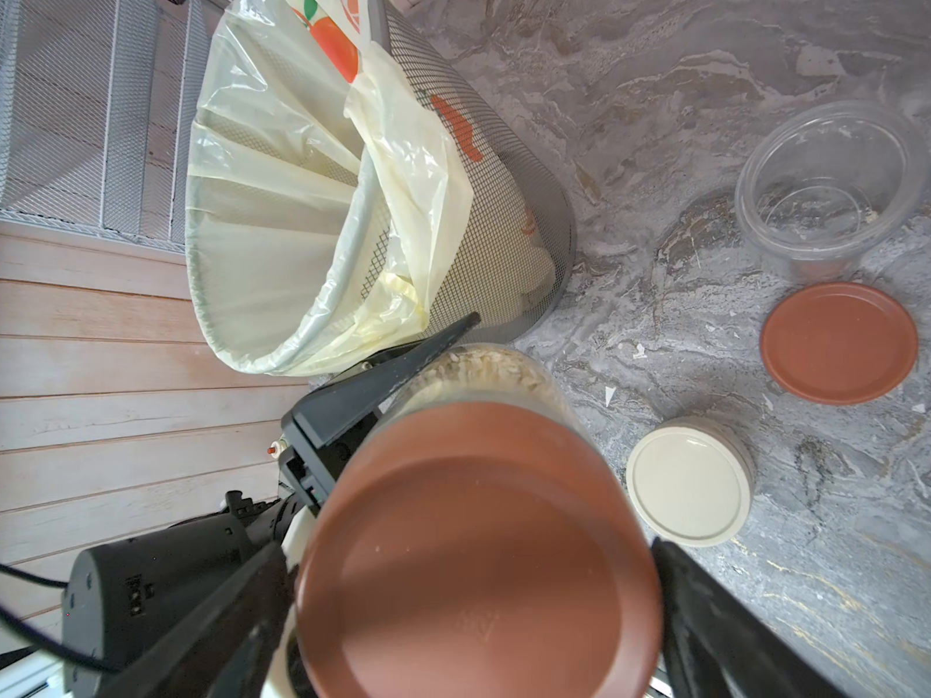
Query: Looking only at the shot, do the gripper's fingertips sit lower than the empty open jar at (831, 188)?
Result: yes
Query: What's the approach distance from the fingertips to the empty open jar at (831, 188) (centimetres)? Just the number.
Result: 25.3
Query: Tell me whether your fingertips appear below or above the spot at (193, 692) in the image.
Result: above
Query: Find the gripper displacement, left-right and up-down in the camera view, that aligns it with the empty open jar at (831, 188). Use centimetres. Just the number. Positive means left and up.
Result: -27.0, 5.5
